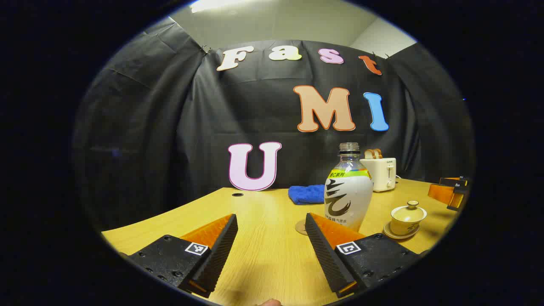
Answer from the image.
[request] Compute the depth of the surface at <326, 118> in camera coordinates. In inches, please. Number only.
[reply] 26.9
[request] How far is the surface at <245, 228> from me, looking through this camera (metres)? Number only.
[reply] 0.286
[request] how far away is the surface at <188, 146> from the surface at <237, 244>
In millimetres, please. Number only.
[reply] 685
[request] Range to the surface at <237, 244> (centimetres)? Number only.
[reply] 21.1
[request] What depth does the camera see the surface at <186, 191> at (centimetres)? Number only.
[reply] 68.7
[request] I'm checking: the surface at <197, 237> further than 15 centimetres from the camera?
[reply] no
